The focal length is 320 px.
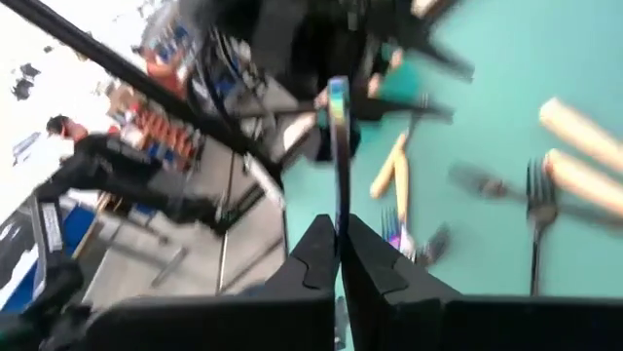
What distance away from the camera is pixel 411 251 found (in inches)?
15.75

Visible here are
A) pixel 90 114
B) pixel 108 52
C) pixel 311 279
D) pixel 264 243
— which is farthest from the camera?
pixel 90 114

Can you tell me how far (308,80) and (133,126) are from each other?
4.181 m

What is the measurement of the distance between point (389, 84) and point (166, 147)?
3.955m

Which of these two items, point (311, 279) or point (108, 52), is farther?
point (108, 52)

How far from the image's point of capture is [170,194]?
0.769 meters

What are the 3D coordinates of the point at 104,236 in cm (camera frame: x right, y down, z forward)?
(-222.5, 68.0, 336.7)

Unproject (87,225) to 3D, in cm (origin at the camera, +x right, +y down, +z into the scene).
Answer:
(-191.5, 44.8, 266.8)

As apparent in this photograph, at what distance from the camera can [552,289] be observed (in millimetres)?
273

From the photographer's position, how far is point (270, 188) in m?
0.731

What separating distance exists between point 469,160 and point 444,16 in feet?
1.233

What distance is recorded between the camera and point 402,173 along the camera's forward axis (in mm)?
469

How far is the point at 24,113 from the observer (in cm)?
266.3

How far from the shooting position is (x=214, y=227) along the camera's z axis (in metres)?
0.845

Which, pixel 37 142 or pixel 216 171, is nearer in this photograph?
pixel 37 142

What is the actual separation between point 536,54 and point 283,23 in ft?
1.252

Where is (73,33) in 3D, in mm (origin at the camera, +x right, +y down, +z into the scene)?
(-423, -249, 555)

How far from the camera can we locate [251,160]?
0.750 meters

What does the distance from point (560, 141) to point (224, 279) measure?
2493 millimetres

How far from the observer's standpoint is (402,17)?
21.5cm

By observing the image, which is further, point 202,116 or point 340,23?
point 202,116

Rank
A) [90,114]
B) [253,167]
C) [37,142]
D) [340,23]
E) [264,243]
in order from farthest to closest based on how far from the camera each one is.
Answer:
1. [90,114]
2. [37,142]
3. [264,243]
4. [253,167]
5. [340,23]

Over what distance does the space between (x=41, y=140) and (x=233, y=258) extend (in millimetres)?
1978
